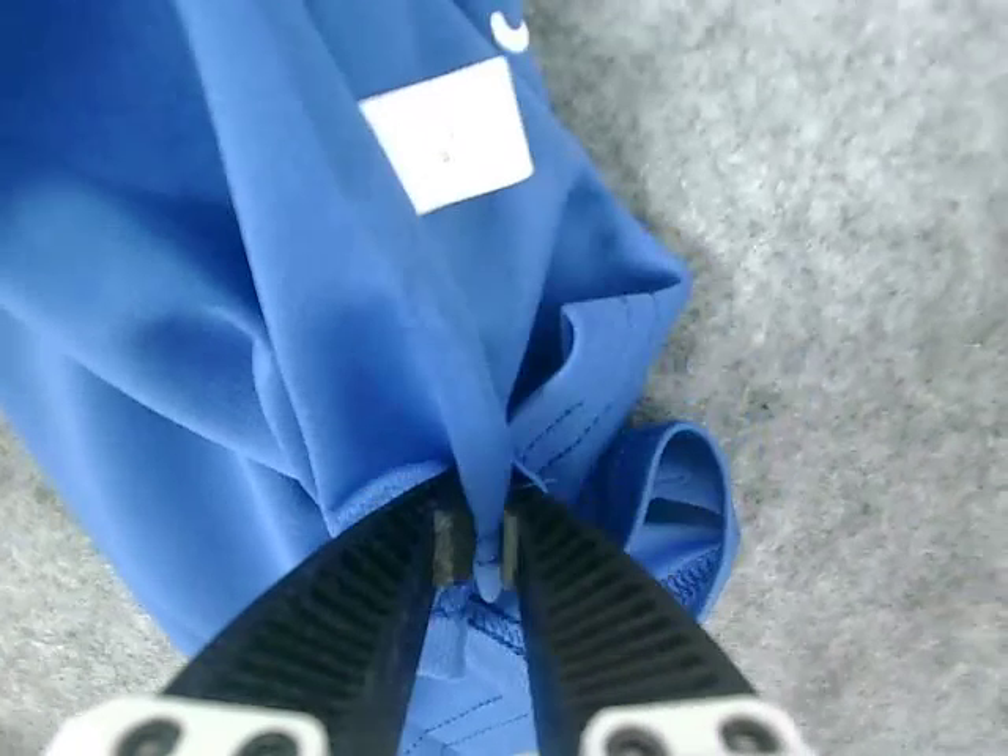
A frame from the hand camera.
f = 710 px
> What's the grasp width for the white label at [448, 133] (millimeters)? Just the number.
23
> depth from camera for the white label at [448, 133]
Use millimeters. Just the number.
118
